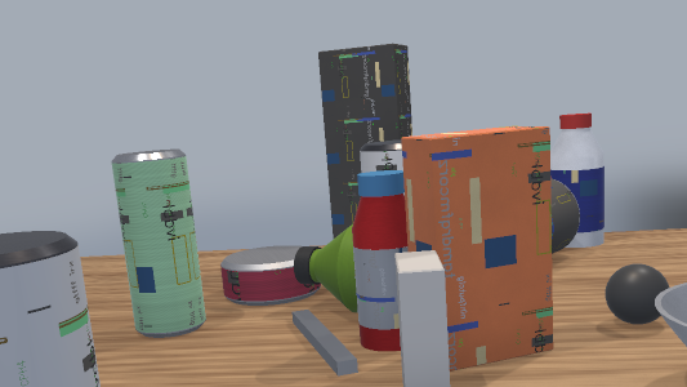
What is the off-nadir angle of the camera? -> approximately 83°
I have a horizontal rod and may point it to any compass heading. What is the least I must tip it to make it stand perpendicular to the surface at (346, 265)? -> approximately 16°
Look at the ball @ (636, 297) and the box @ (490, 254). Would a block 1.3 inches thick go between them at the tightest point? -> yes
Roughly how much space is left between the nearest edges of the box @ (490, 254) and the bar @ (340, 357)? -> approximately 1.6 inches
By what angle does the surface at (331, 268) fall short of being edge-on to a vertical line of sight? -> approximately 8°
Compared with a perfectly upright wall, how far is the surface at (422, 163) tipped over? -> approximately 0°
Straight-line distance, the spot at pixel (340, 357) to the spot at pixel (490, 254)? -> approximately 4.2 inches
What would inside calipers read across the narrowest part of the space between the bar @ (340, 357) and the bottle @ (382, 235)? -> approximately 0.7 inches
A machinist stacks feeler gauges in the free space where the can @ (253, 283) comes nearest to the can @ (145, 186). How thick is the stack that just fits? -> approximately 1.6 inches
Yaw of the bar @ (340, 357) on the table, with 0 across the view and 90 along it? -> approximately 73°
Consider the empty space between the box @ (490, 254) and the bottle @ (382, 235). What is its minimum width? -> approximately 0.4 inches
